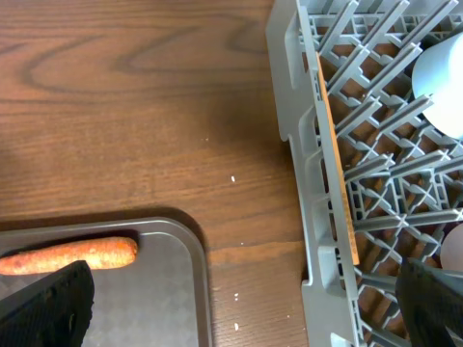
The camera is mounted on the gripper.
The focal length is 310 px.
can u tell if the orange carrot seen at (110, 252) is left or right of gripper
In this image, the orange carrot seen at (110, 252) sits on the gripper's left.
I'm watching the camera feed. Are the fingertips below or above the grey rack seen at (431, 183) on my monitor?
The fingertips appear below the grey rack seen at (431, 183) in the picture.
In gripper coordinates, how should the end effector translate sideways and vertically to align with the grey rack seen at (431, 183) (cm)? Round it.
The sideways and vertical offset from the gripper's axis to the grey rack seen at (431, 183) is 21 cm right and 8 cm down.
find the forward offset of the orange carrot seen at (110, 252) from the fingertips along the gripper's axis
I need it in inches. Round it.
Depth-wise, along the approach, the orange carrot seen at (110, 252) lies in front of the fingers by 6 in.
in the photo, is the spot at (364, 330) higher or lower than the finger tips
The spot at (364, 330) is lower in the photo.
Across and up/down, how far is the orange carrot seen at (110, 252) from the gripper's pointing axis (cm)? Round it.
To center the orange carrot seen at (110, 252) on the tool axis, the gripper moves 12 cm left and 11 cm down.
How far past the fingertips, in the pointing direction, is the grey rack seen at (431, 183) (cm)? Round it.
Projected onto the approach axis, the distance from the fingertips to the grey rack seen at (431, 183) comes to 24 cm.
